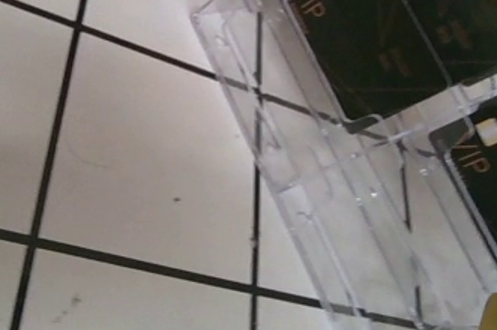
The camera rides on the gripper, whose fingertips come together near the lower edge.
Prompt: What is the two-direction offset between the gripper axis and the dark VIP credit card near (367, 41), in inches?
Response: Right: 3.4 inches and down: 1.0 inches

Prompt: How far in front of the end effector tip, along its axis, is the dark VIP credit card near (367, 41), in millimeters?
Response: Approximately 197 millimeters

